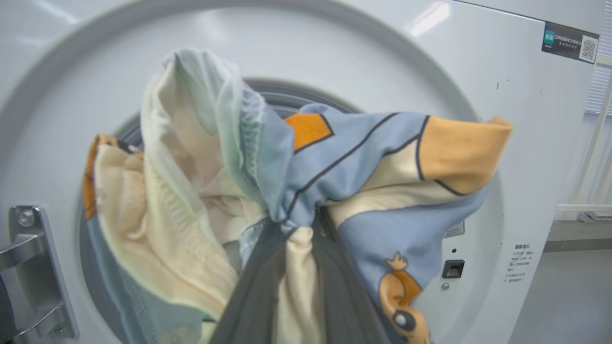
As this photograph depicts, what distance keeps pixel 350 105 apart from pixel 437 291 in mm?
225

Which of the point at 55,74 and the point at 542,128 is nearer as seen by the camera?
the point at 55,74

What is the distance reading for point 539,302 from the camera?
83.0cm

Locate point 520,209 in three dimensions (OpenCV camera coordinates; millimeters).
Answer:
(208, 40, 220)

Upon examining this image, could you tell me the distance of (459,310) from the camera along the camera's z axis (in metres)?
0.259

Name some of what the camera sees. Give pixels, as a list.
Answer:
- metal hinge bracket (28, 272)

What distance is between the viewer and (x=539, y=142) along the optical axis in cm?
20.4

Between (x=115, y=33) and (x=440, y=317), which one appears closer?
(x=115, y=33)

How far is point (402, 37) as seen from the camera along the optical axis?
0.171m

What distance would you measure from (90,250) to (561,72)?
0.427 m

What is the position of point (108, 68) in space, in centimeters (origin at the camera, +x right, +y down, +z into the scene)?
(-13.4, -6.8, 15.5)

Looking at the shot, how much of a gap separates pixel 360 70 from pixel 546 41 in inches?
6.40

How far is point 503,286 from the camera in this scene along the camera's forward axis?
0.242 meters

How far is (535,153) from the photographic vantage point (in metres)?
0.207

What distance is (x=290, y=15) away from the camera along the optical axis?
0.165 metres

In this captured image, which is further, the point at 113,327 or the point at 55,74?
the point at 113,327

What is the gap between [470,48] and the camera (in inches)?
7.05

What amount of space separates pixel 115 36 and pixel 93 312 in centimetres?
23.4
